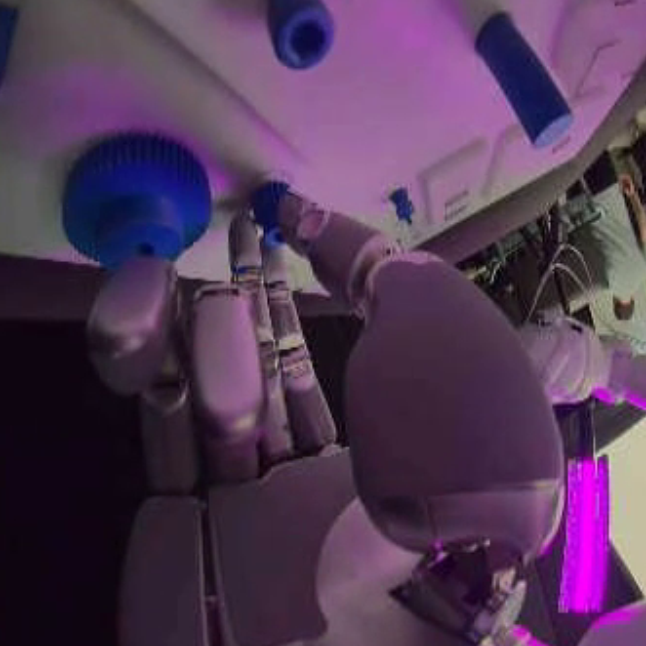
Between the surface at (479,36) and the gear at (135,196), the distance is 12.9 centimetres.
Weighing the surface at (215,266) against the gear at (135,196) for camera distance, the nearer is the gear at (135,196).
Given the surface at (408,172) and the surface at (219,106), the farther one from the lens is the surface at (408,172).
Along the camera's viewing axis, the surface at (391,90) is 8.4 centimetres out.
